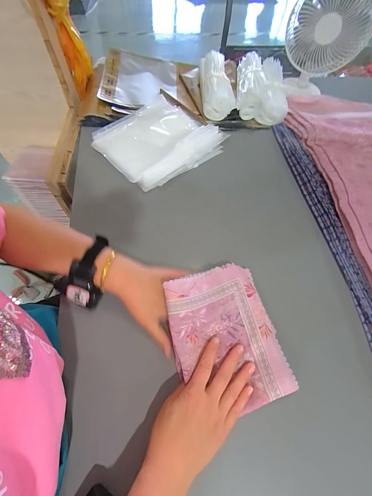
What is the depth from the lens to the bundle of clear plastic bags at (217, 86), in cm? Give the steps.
Opposite edges: (212, 50), (220, 120)
Physical size across the view ~ 19.6 cm
Size in the image = sqrt((220 - 212)**2 + (120 - 50)**2) = 70 px
Focal length ~ 230 px
Depth = focal length * physical size / size in the image = 230 * 19.6 / 70 = 64.4 cm
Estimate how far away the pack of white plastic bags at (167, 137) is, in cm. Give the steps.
Opposite edges: (91, 145), (227, 136)
Physical size across the view ~ 33.3 cm
Size in the image = sqrt((227 - 91)**2 + (145 - 136)**2) = 136 px
Depth = focal length * physical size / size in the image = 230 * 33.3 / 136 = 56.3 cm
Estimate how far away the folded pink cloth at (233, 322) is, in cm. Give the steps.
Opposite edges: (191, 274), (250, 412)
Physical size across the view ~ 22.5 cm
Size in the image = sqrt((250 - 191)**2 + (412 - 274)**2) = 150 px
Depth = focal length * physical size / size in the image = 230 * 22.5 / 150 = 34.5 cm
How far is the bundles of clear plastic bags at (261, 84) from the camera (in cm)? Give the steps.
Opposite edges: (257, 54), (257, 122)
Physical size across the view ~ 19.3 cm
Size in the image = 122 - 54 = 68 px
Depth = focal length * physical size / size in the image = 230 * 19.3 / 68 = 65.3 cm
